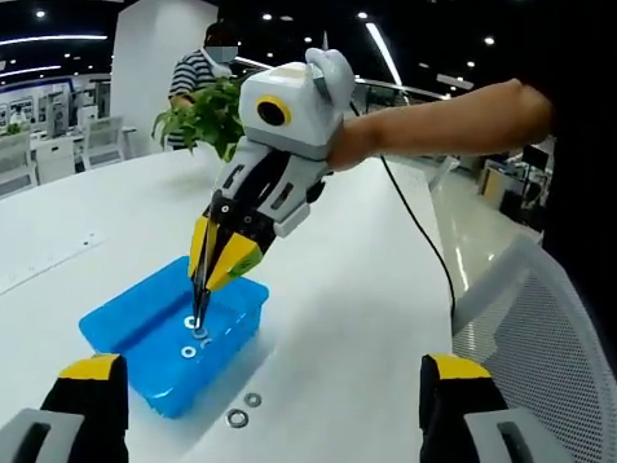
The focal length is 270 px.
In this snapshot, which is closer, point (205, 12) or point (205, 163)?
point (205, 163)

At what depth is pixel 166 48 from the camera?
2.334 meters

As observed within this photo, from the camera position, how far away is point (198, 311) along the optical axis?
19.3 centimetres

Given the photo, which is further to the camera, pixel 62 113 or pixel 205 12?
pixel 205 12

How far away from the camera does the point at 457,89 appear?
15.445 feet

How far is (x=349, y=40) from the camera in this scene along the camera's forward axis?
13.282 ft

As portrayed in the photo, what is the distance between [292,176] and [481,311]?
339 mm

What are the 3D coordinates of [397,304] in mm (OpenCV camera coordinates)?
(132, 105, 375)

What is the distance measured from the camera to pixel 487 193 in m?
4.575

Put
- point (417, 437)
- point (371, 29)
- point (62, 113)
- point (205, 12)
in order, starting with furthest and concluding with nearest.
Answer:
point (371, 29) > point (205, 12) > point (62, 113) > point (417, 437)

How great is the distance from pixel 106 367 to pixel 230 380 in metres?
0.179

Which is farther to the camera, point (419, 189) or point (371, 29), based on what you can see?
point (371, 29)

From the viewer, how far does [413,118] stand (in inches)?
9.91

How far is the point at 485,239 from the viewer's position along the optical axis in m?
3.011

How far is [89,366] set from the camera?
0.066m

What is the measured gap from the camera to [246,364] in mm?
246

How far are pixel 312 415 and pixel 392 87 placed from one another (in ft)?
20.204

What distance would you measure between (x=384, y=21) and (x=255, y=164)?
4606 millimetres

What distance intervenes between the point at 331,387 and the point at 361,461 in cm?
8.5

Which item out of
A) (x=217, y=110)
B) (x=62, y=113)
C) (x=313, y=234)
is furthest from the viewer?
(x=62, y=113)

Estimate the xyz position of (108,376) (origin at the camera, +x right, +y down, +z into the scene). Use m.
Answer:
(-0.067, 0.051, 0.065)

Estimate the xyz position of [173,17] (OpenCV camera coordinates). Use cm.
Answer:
(-149.7, -262.4, 223.2)

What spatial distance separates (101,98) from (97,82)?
0.427 meters
